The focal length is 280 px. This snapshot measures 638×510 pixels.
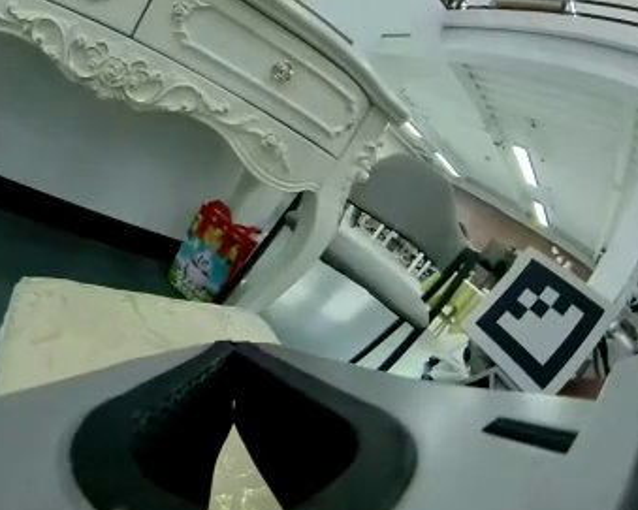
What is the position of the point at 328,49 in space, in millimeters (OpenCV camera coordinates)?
(30, -291, 355)

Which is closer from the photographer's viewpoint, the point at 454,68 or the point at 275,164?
the point at 275,164

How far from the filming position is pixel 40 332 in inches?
4.70

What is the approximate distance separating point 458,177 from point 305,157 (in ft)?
22.909

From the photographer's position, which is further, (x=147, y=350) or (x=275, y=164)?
(x=275, y=164)

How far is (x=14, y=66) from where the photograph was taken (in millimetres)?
337

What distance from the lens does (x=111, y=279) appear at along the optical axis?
68.9cm

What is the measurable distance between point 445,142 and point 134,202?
19.585ft

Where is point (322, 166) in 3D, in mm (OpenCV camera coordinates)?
(11, -156, 499)

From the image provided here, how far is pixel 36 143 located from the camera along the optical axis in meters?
0.480

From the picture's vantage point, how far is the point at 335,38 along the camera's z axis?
344 millimetres

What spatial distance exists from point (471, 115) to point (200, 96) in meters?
4.722

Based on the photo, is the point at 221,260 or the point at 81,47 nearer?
the point at 81,47

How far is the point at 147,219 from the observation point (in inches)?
31.06

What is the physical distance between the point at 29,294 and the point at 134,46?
322 millimetres

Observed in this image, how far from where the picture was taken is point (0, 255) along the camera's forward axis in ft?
1.412

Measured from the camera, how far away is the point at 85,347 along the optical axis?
0.137 meters
